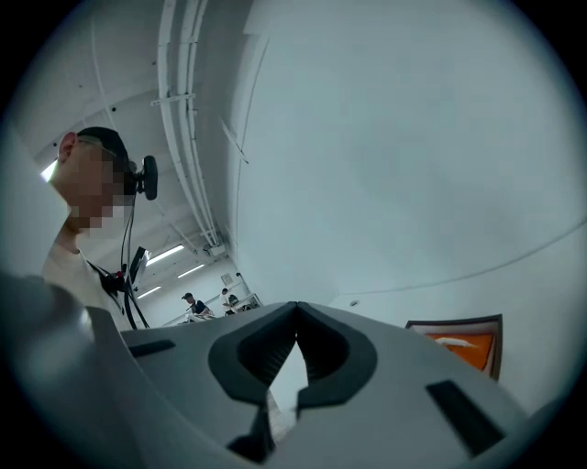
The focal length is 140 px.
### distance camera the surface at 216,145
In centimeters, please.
approx. 156.0 centimetres

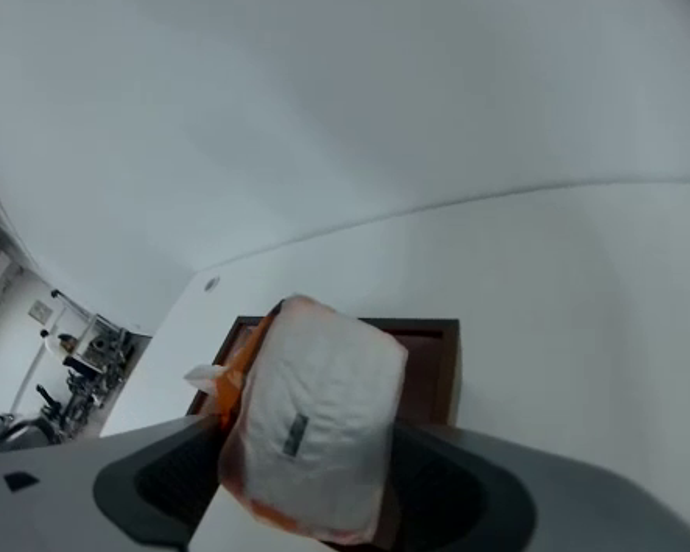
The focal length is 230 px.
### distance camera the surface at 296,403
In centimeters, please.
approx. 8.5 centimetres

